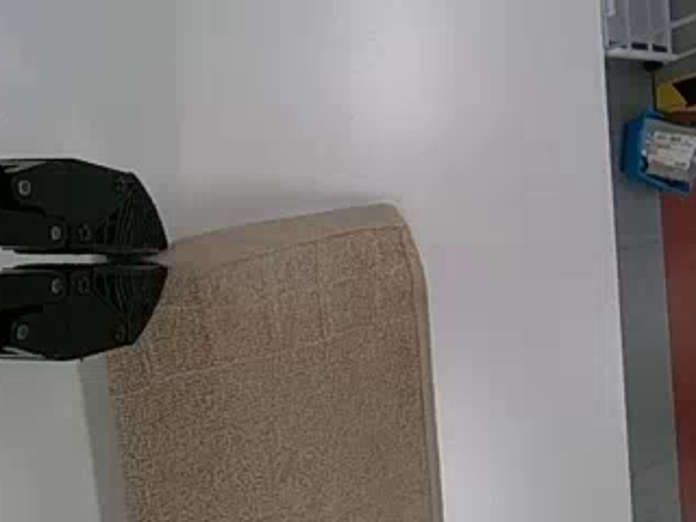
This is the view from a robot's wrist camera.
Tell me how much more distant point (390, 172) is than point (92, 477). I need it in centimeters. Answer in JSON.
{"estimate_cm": 6.9}
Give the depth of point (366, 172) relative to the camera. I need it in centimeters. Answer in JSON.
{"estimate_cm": 26.6}
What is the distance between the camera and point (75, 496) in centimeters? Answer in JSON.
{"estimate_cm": 20.2}
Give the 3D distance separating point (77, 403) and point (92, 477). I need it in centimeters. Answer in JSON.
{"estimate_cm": 3.5}
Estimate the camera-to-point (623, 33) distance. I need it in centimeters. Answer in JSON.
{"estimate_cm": 158.4}
